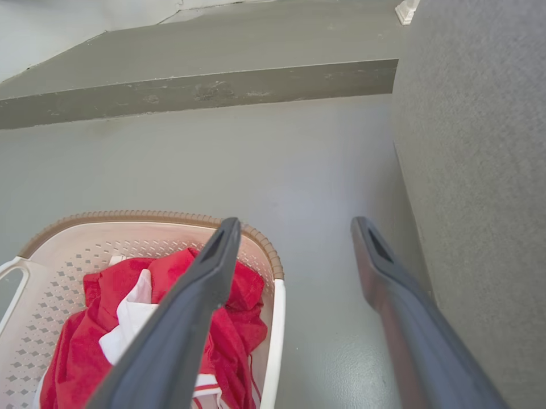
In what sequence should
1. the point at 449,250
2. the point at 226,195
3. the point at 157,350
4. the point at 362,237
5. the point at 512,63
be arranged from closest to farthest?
1. the point at 157,350
2. the point at 362,237
3. the point at 512,63
4. the point at 449,250
5. the point at 226,195

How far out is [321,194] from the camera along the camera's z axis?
43.3cm

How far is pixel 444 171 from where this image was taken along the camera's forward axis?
206 millimetres

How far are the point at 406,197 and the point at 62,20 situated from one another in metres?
0.837

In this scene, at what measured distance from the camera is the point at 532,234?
4.93 inches

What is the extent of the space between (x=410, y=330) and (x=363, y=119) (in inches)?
19.68

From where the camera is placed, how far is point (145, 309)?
0.274 metres

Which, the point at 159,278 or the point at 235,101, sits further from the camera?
the point at 235,101

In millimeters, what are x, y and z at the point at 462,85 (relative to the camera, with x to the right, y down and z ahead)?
(130, -82, 181)

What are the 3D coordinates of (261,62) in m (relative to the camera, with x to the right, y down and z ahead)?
(-0.021, -0.271, 0.527)

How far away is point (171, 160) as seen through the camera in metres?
0.522

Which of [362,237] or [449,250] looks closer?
[362,237]

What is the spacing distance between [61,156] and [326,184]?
1.761 ft

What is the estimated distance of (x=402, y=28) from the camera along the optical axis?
0.527 metres

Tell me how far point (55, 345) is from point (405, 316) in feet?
1.282

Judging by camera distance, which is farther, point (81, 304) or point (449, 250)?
point (81, 304)

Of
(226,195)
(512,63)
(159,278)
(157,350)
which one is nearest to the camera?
(157,350)

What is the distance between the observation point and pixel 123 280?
1.060ft

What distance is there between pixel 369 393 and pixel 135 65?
0.695 meters

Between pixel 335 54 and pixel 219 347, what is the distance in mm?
510

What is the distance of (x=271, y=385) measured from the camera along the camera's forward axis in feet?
0.594

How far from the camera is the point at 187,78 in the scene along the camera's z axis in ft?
1.764

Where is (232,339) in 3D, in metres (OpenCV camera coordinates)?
(-0.038, 0.130, 0.269)
